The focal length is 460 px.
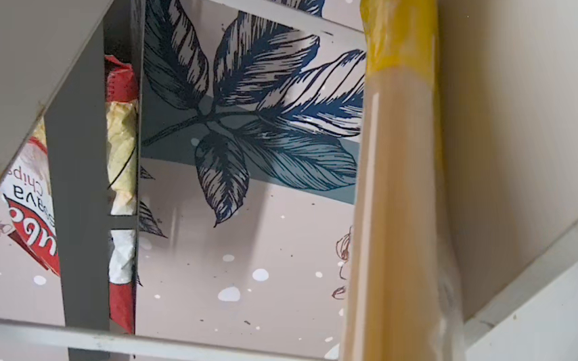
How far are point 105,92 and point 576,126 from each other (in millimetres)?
312

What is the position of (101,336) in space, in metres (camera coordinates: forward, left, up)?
(0.158, 0.058, -0.047)

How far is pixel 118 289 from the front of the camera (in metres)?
0.452

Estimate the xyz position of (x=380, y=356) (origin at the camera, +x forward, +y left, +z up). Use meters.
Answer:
(0.075, -0.016, -0.028)

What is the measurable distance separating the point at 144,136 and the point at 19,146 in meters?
0.362

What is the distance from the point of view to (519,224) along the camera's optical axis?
0.117 m

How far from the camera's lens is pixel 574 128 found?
0.336 ft

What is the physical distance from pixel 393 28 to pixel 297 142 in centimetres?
40.5

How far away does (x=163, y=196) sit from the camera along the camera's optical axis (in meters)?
0.604

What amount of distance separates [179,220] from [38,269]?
21.2cm

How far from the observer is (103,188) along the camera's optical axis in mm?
388

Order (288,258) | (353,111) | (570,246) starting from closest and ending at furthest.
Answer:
(570,246)
(353,111)
(288,258)

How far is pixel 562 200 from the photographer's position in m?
0.101

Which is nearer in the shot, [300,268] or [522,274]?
[522,274]

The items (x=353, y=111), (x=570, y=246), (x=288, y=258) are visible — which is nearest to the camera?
(x=570, y=246)

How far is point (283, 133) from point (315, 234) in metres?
0.145

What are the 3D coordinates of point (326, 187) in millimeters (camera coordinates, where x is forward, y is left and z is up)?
(573, -51, -9)

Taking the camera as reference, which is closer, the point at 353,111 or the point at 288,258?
the point at 353,111

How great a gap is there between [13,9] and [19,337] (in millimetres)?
104

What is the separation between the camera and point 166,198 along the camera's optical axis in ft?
1.985

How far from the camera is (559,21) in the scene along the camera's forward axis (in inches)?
4.66

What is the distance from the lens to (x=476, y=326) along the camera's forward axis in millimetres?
137

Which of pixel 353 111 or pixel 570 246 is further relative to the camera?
pixel 353 111
